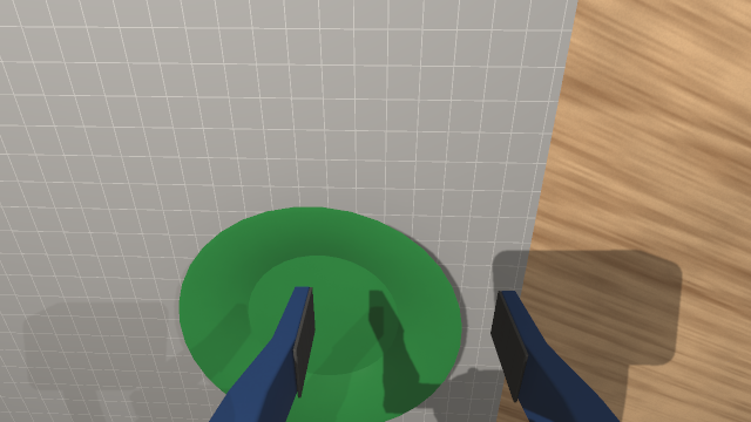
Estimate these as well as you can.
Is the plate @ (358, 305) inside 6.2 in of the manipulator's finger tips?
Yes
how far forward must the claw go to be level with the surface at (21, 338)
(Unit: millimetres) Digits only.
72
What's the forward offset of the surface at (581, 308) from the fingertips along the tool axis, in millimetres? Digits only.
66
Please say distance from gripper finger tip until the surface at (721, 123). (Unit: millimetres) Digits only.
167
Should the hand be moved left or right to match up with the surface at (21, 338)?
left
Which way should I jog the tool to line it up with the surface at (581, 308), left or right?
right
